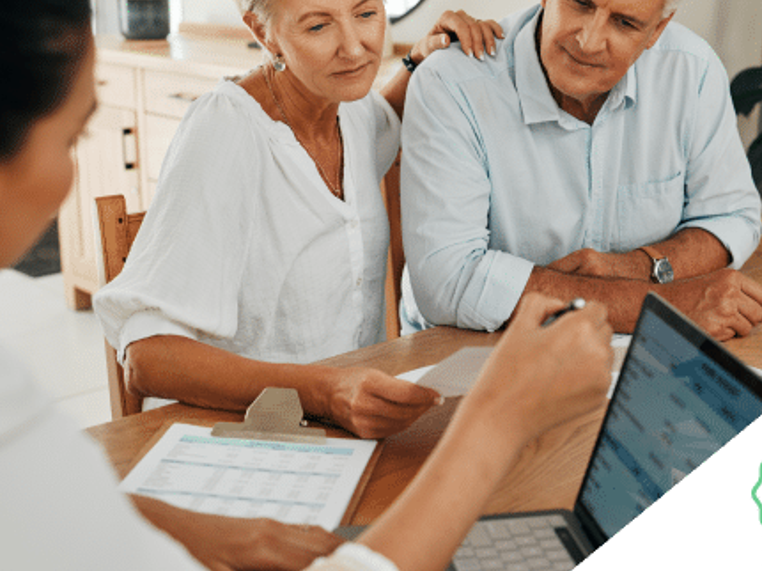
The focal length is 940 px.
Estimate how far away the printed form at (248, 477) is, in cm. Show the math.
Opposite edges: (134, 467), (356, 489)
Physical span ≈ 23.8 cm
Apparent span = √((356 - 134)² + (489 - 467)²) = 223 px
Distance from the camera = focal length × physical span / apparent span = 940 × 23.8 / 223 = 100.3 cm
